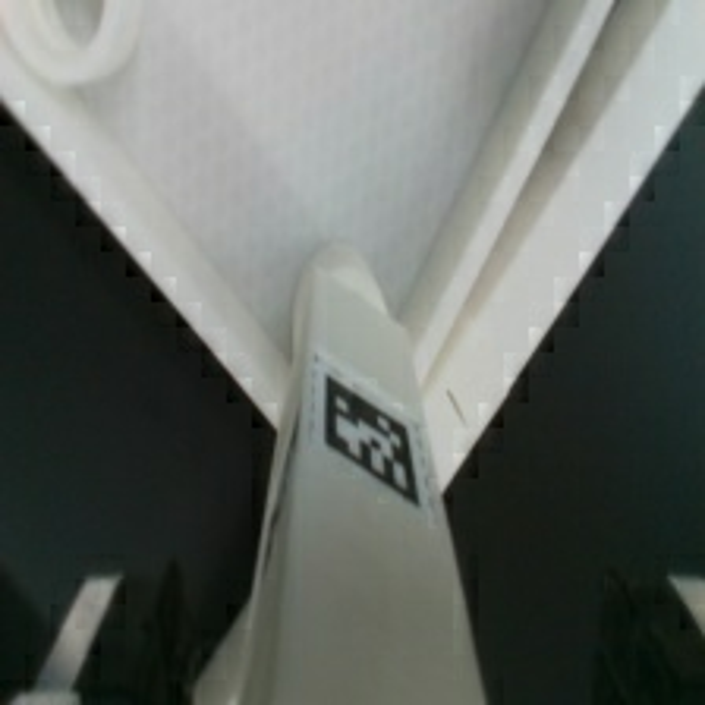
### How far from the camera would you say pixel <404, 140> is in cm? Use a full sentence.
From where the picture was taken, pixel <404, 140> is about 18.0cm away.

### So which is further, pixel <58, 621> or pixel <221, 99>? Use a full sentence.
Measured from the camera, the farther of pixel <58, 621> and pixel <221, 99> is pixel <58, 621>.

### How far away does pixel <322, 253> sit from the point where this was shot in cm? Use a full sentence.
The distance from the camera to pixel <322, 253> is 18.1cm.

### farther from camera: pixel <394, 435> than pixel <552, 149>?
No

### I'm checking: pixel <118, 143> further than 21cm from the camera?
No

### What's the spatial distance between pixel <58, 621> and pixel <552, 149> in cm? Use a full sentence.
The straight-line distance between pixel <58, 621> and pixel <552, 149> is 21.0cm.

